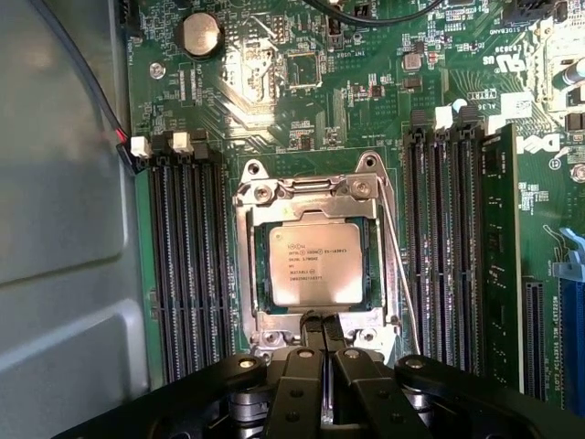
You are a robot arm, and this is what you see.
Input: open gripper how much for the cpu at (315, 263)? Answer in centimeters. Roughly is fine. Digits only.
Output: 4
